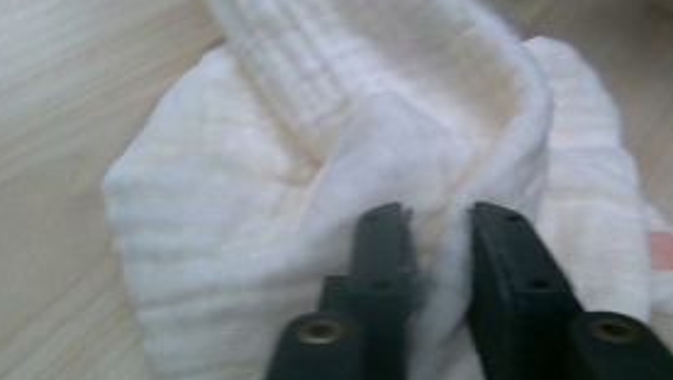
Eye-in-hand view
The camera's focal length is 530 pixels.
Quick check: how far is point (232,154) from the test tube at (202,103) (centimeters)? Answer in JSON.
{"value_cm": null}
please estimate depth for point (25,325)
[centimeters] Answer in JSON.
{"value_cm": 12.6}
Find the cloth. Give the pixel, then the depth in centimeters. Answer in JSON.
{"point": [359, 105], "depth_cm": 13.3}
